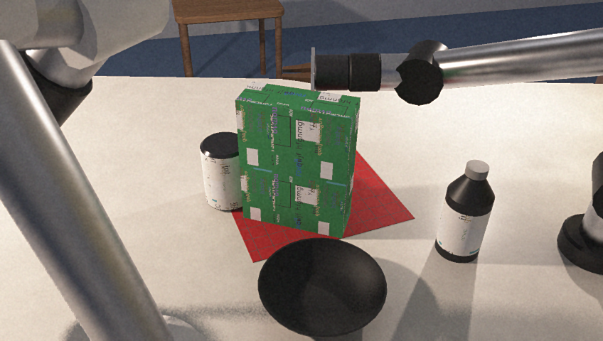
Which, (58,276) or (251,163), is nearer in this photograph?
(58,276)

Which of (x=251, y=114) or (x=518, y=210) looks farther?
(x=518, y=210)

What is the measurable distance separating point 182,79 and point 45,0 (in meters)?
0.87

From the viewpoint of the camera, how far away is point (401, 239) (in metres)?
0.79

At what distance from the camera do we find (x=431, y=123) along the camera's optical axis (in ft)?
3.51

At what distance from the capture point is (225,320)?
66.1cm

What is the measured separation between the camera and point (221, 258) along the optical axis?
0.75 meters

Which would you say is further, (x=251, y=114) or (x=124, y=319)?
(x=251, y=114)

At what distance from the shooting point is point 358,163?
3.109 feet

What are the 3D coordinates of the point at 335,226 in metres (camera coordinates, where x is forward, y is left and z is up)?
(0.773, -0.051, -0.084)

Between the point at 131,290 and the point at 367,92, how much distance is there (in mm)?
859

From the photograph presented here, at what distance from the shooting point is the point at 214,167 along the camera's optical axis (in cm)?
78.0

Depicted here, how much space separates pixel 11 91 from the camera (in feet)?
1.11

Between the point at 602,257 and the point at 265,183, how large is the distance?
0.49 meters

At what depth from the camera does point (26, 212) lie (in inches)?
14.30

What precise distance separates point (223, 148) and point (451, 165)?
0.43 meters

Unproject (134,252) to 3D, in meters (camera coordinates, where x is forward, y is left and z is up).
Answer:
(0.757, 0.246, -0.121)
